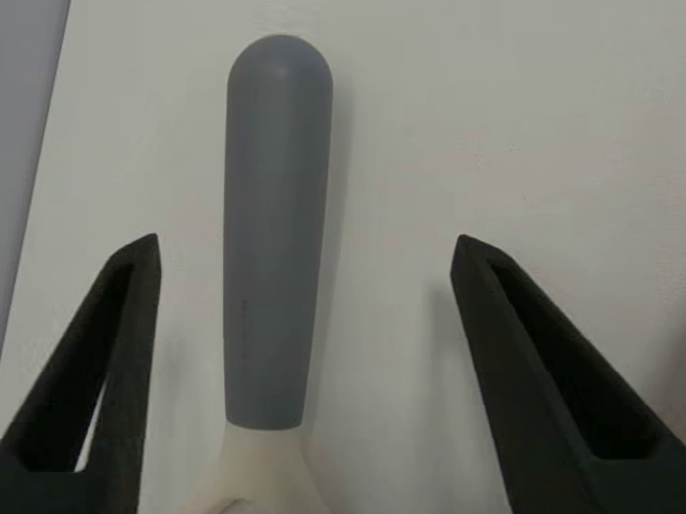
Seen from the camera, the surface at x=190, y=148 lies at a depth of 184 mm.
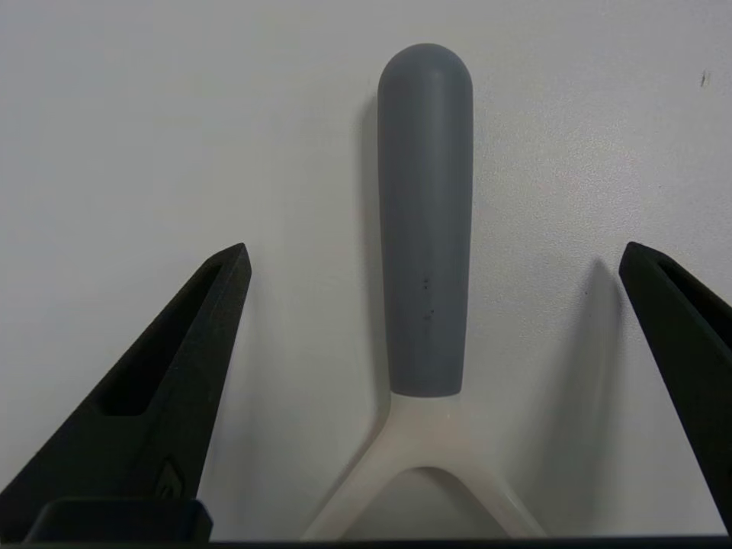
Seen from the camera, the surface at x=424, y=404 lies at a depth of 116 mm.
